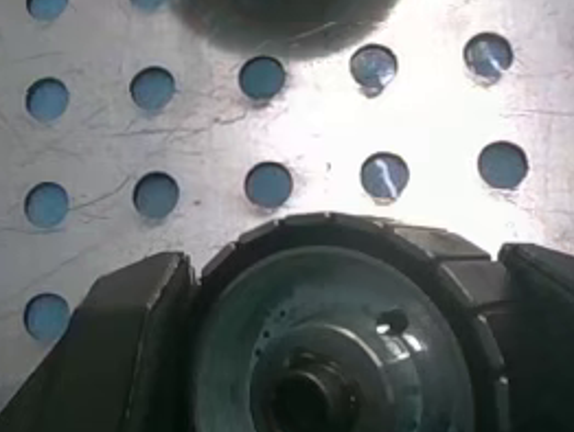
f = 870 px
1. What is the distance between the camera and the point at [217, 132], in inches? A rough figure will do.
5 in
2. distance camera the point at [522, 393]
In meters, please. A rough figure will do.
0.10 m
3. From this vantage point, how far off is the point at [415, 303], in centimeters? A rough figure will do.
10 cm
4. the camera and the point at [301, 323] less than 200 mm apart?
yes
